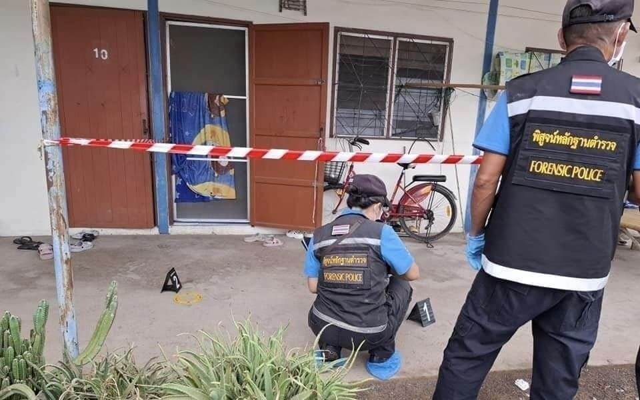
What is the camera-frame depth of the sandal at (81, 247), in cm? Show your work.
Opposite edges: (69, 247), (93, 245)
Real span across the view ≈ 22.8 cm
Span in pixels = √((93 − 69)² + (247 − 245)²) = 24 px
Focal length ≈ 410 px
Depth = focal length × real span / span in pixels = 410 × 22.8 / 24 = 389.5 cm
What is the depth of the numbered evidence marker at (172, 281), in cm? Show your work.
Opposite edges: (173, 267), (173, 292)
Real span across the view ≈ 18.8 cm
Span in pixels = 292 − 267 = 25 px
Depth = focal length × real span / span in pixels = 410 × 18.8 / 25 = 308.3 cm
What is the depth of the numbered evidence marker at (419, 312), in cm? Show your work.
Opposite edges: (417, 301), (423, 327)
Real span across the view ≈ 17.9 cm
Span in pixels = √((423 − 417)² + (327 − 301)²) = 27 px
Depth = focal length × real span / span in pixels = 410 × 17.9 / 27 = 271.8 cm
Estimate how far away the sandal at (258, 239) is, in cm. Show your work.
Opposite edges: (245, 237), (271, 240)
Real span across the view ≈ 28.8 cm
Span in pixels = √((271 − 245)² + (240 − 237)²) = 26 px
Depth = focal length × real span / span in pixels = 410 × 28.8 / 26 = 454.2 cm
